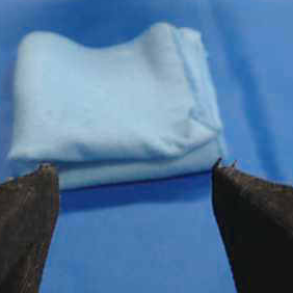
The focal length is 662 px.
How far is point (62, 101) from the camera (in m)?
0.448
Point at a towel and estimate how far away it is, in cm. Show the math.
Pixel: (114, 105)
Endpoints: (14, 113), (216, 99)
Span in the image = √((216 − 14)² + (113 − 99)²) = 202 px
True span ≈ 14.1 cm
Depth = focal length × true span ÷ span in the image = 662 × 14.1 ÷ 202 = 46.2 cm
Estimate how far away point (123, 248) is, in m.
0.388
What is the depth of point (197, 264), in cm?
37.5
